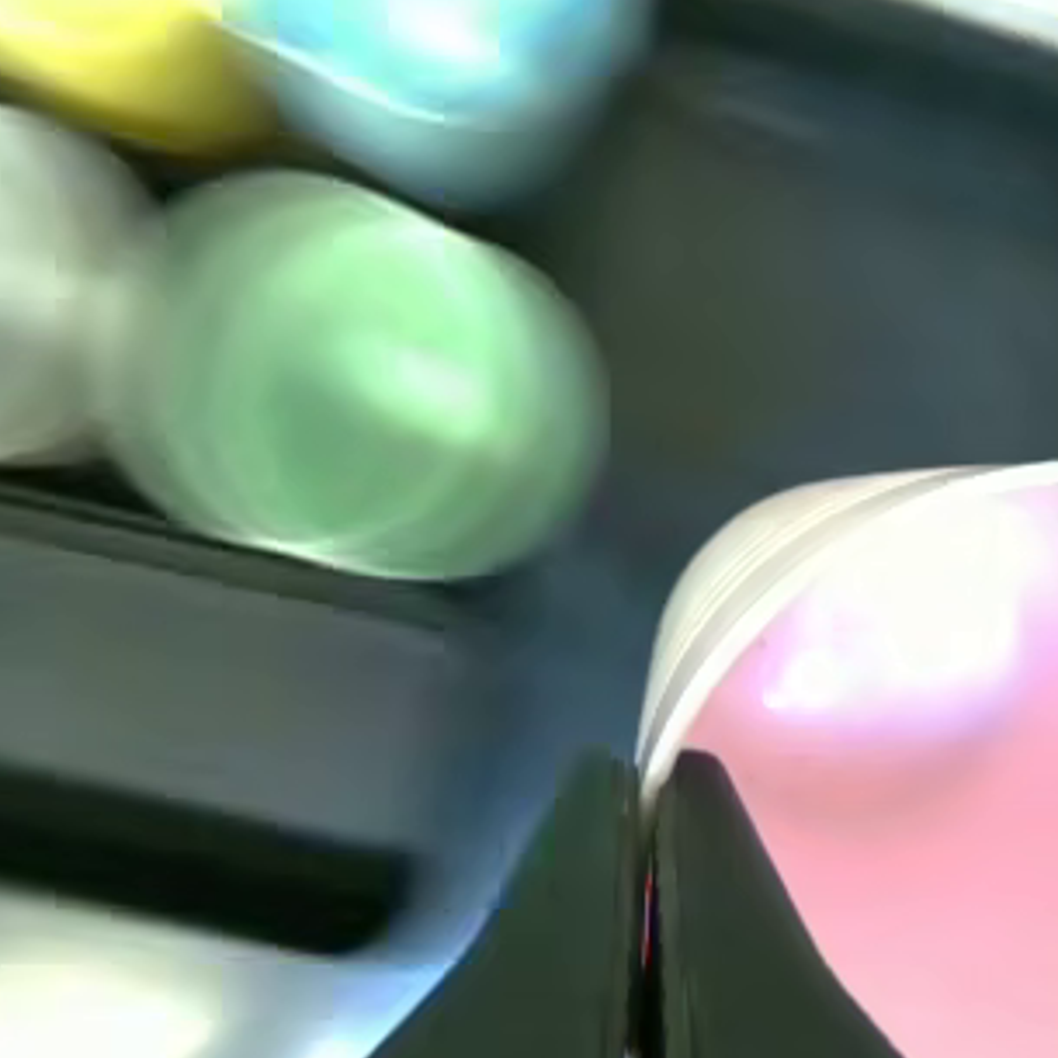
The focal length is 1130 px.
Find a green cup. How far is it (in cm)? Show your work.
Pixel: (352, 376)
Opposite edges: (311, 560), (402, 207)
Apparent span = sqrt((402 - 311)^2 + (560 - 207)^2) = 365 px
Physical span: about 7.9 cm
Depth = focal length * physical span / apparent span = 1130 * 7.9 / 365 = 24.5 cm
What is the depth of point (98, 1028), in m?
0.285
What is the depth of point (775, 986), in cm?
6.6
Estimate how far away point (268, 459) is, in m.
0.229
